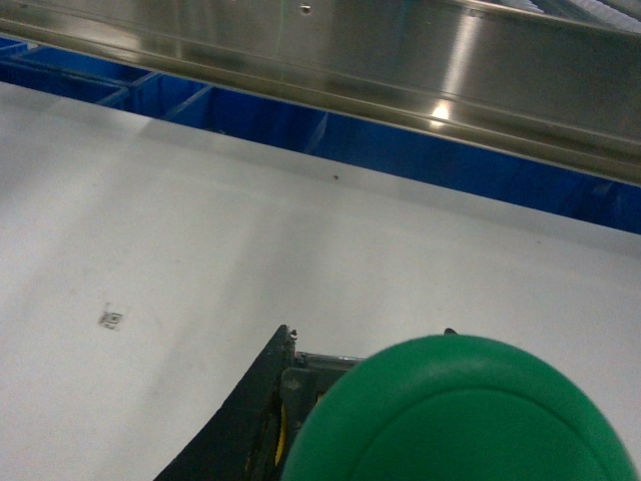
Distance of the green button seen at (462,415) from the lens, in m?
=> Looks like 0.059m.
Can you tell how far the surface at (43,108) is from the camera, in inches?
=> 16.8in.
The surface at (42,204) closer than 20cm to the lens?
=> no
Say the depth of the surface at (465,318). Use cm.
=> It's about 31.7cm away.
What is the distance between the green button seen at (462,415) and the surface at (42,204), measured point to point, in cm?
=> About 39.4cm.
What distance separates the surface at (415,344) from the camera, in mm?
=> It's 67mm away.
